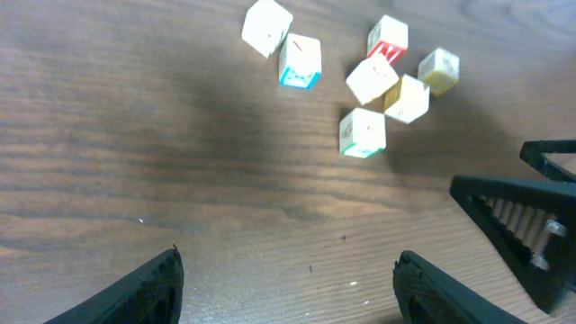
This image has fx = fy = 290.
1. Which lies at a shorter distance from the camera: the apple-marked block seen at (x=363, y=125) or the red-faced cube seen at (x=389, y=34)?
The apple-marked block.
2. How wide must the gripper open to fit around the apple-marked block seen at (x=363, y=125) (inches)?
1.5 inches.
